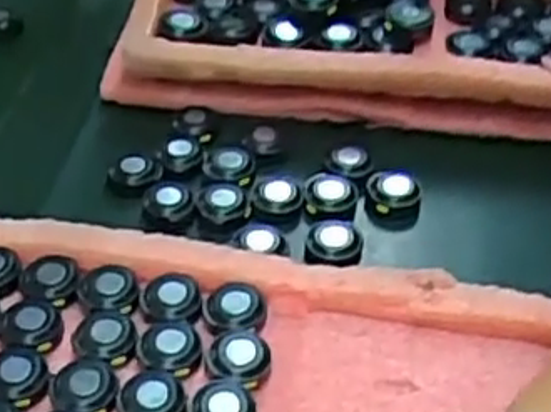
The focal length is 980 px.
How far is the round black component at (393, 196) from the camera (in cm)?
55.8
